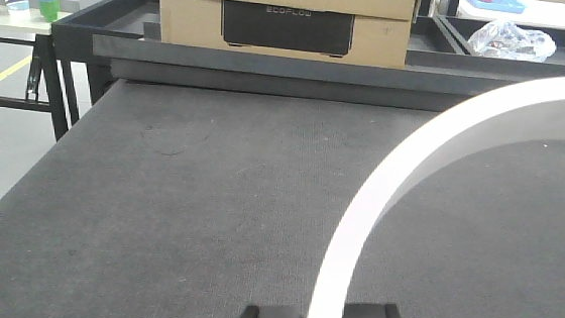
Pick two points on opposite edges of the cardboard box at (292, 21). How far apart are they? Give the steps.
True size ≈ 45.8 cm
Endpoints: (161, 21), (410, 21)
Apparent size = 410 - 161 = 249 px
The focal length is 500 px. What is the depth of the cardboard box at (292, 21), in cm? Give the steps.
Distance from the camera = focal length × true size / apparent size = 500 × 45.8 / 249 = 92.0 cm
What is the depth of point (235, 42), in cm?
94.9
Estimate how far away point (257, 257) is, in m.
0.564
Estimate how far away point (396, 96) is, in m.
0.980
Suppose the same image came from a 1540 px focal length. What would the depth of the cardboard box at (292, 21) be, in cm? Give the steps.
Distance from the camera = focal length × true size / apparent size = 1540 × 45.8 / 249 = 283.3 cm
